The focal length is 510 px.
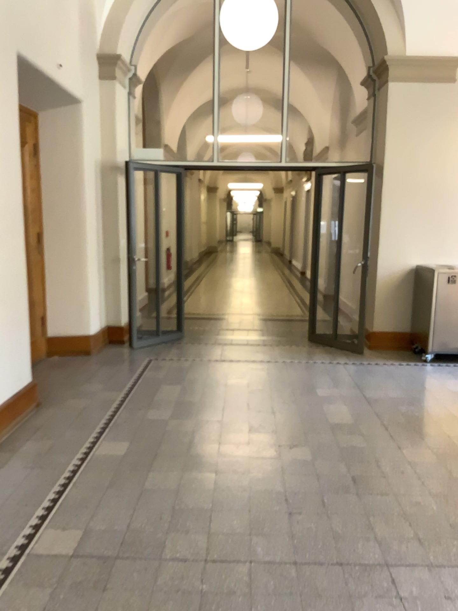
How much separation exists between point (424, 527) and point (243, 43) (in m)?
3.78

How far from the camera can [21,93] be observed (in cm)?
425

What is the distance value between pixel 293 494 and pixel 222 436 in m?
0.86

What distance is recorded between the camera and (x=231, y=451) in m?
3.35

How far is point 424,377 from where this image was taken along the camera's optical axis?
191 inches

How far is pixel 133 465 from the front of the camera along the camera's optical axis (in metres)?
3.14

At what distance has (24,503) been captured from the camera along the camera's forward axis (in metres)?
2.69

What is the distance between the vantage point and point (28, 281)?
4.63 meters

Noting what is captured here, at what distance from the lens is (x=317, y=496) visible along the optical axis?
110 inches

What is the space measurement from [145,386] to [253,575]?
259 cm

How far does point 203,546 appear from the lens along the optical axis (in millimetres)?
2369

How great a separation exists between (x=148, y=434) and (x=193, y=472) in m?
0.65

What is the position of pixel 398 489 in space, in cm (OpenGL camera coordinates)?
(96, -107, -289)

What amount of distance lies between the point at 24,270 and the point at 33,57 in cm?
165

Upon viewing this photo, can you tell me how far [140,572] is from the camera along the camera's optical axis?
7.19 feet

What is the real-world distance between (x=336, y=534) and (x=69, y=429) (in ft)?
6.70

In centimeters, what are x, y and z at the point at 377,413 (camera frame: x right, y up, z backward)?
(117, -89, -402)

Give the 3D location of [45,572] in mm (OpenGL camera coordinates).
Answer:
(-775, -1162, -2176)
